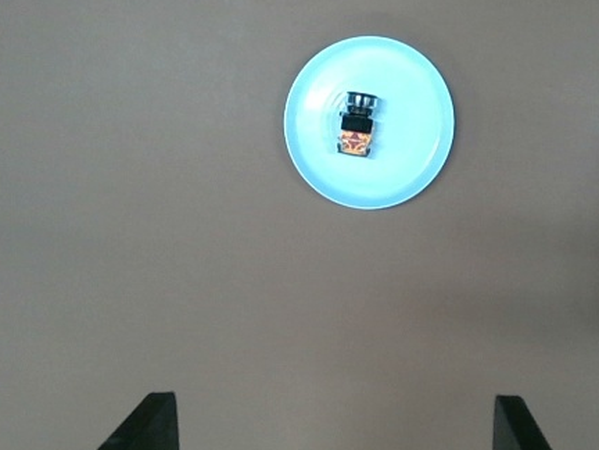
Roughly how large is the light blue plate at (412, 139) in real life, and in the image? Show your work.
Real span ≈ 18.6 cm
Edges: (369, 36), (369, 209)
Span in pixels = 209 - 36 = 173 px
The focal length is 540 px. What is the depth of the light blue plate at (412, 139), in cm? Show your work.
Depth = focal length * real span / span in pixels = 540 * 18.6 / 173 = 58.1 cm
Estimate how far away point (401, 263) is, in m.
0.623
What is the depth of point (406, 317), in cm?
63.2
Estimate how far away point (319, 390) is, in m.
0.650
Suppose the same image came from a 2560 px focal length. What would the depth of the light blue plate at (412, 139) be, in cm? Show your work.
Depth = focal length * real span / span in pixels = 2560 * 18.6 / 173 = 275.2 cm
